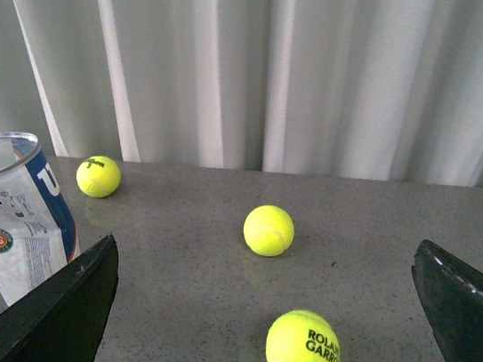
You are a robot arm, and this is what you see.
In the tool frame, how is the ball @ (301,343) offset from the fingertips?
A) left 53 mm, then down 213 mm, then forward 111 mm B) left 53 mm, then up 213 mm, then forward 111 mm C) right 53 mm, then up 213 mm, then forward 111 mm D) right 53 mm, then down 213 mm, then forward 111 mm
D

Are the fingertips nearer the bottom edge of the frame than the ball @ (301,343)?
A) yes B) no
B

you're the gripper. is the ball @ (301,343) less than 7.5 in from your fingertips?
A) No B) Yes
A

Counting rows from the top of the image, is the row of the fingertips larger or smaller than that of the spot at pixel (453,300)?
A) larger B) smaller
B

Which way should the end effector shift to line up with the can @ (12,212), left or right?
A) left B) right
A

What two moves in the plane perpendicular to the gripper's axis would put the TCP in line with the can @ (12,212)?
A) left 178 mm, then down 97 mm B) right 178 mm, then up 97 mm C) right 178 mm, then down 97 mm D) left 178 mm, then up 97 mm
A

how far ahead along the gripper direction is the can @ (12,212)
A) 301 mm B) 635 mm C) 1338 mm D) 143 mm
D

